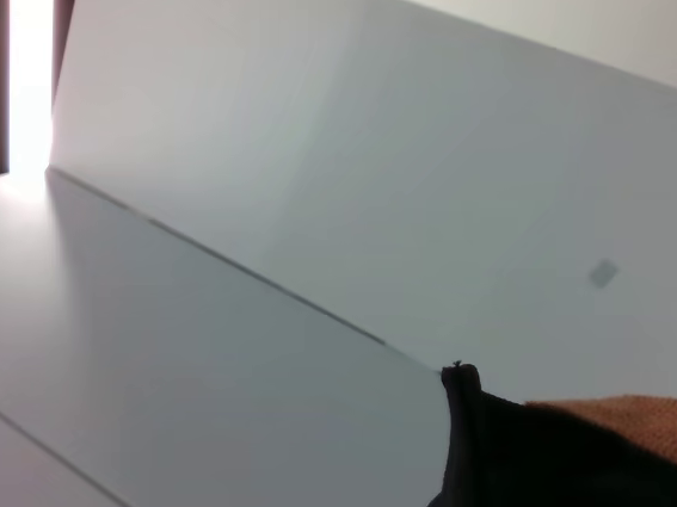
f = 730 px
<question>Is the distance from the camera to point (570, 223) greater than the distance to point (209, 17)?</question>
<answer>no</answer>
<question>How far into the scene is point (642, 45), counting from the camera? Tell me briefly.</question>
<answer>Along the camera's viewing axis, point (642, 45) is 87.8 cm out.</answer>
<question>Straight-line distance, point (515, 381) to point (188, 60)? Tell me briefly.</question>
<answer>Between point (515, 381) and point (188, 60), the distance is 59.4 cm.</answer>
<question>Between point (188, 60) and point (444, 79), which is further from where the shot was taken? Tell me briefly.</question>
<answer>Comparing how far point (444, 79) and point (188, 60) are from the camera, the farther is point (188, 60).</answer>
